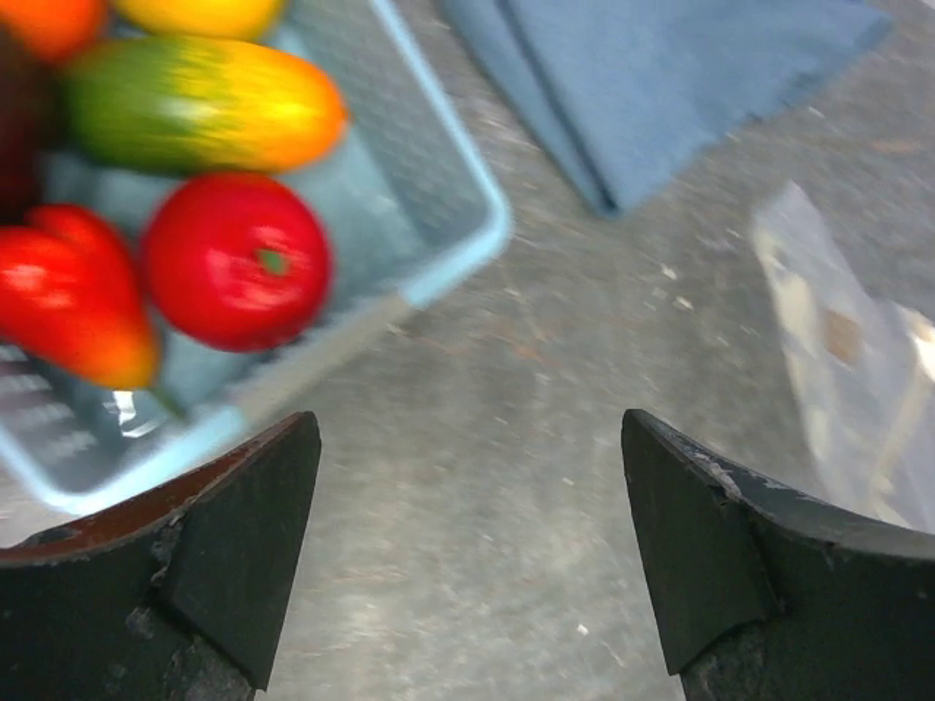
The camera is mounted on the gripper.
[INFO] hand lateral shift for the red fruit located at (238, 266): left: 3.5in
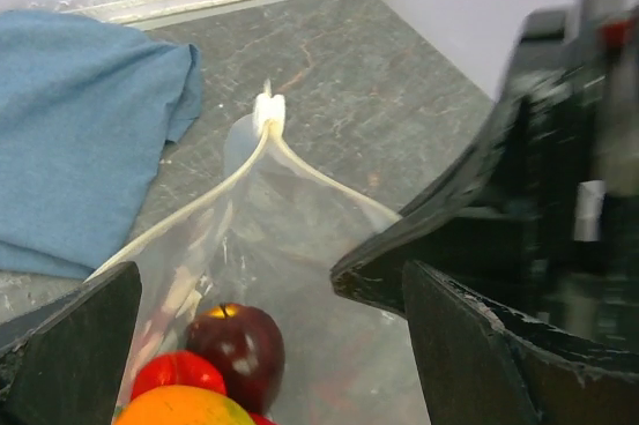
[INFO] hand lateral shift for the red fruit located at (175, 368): left: 2.3in
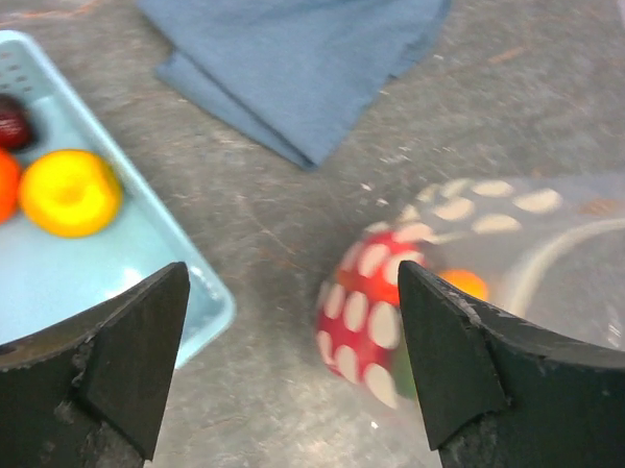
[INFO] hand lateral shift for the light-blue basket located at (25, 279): left: 9.3in
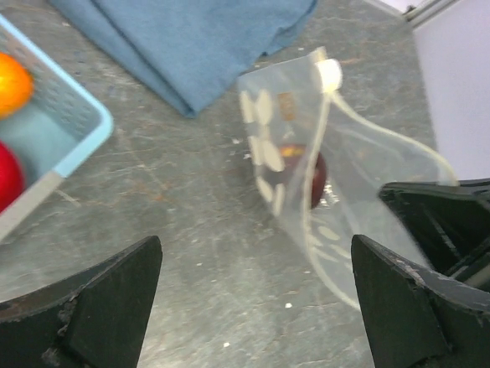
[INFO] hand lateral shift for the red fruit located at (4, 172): left: 7.1in
